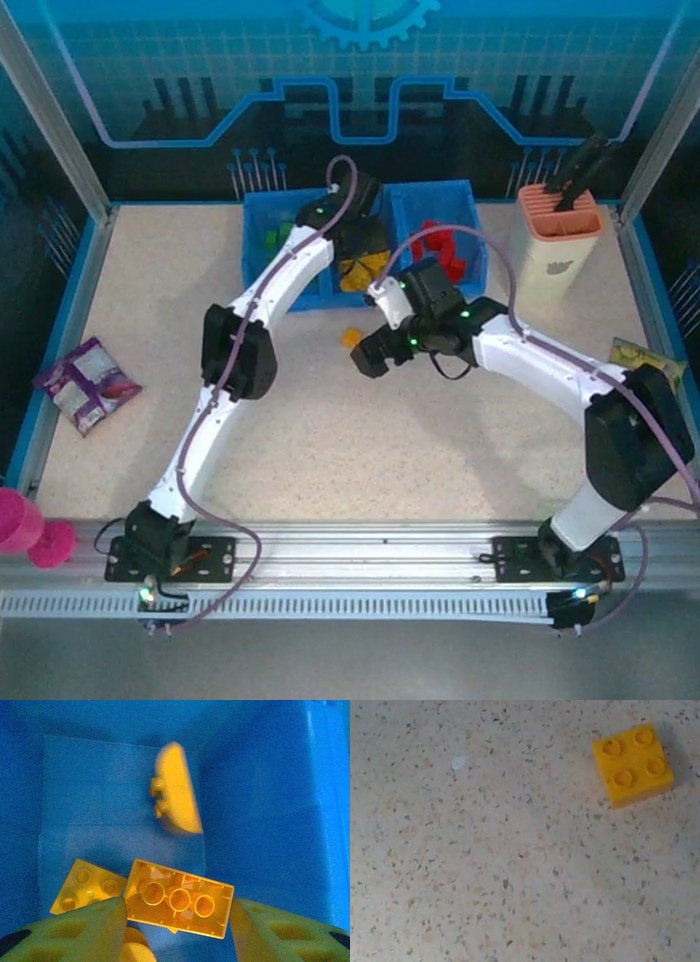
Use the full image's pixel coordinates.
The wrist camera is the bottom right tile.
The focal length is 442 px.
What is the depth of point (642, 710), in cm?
23.6
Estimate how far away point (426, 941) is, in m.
0.23
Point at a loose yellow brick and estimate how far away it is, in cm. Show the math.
Location: (632, 764)
Endpoints: (603, 776), (665, 754)
Span in the image = √((665 - 603)² + (776 - 754)²) = 66 px
Actual span ≈ 3.1 cm
Depth = focal length · actual span / span in the image = 442 · 3.1 / 66 = 20.8 cm
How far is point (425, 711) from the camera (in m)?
0.26
